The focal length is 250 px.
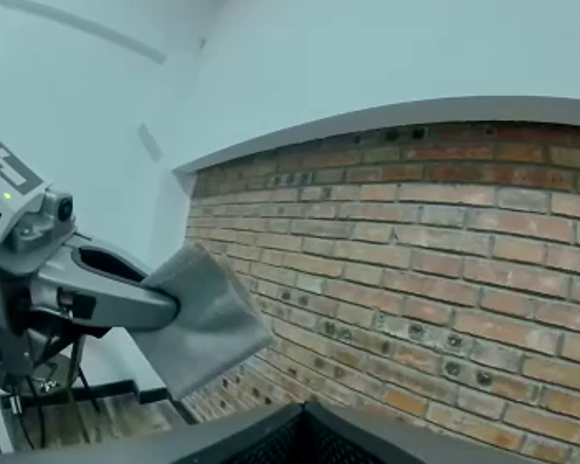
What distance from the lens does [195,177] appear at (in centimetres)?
150.8

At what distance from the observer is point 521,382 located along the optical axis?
337 millimetres

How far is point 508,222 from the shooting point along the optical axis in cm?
44.7

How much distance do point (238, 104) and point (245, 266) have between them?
67.3 cm

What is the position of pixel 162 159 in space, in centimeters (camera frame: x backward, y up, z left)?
(-141.6, 44.6, 74.3)

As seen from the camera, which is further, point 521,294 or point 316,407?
point 521,294

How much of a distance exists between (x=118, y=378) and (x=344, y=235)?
5.322 feet

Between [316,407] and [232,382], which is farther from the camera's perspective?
[232,382]

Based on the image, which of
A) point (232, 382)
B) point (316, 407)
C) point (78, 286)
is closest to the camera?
point (316, 407)

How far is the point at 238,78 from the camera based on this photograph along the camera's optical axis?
1082 mm

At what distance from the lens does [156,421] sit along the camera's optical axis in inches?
42.61

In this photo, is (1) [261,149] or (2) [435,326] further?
(1) [261,149]

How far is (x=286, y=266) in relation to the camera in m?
0.856

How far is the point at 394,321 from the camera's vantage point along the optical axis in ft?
1.864

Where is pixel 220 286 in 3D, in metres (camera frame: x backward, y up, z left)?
(-0.189, -0.041, 0.055)

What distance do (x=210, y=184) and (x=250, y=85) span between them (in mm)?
562

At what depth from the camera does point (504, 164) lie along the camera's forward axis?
1.554ft

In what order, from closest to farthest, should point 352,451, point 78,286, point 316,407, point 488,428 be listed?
1. point 352,451
2. point 316,407
3. point 78,286
4. point 488,428

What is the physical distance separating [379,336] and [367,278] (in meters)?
0.159

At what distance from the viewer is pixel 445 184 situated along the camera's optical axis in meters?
0.563

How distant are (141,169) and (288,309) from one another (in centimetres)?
118.1

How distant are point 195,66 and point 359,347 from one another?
6.213 ft

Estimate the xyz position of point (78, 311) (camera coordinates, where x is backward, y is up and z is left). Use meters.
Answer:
(-0.137, -0.046, 0.145)
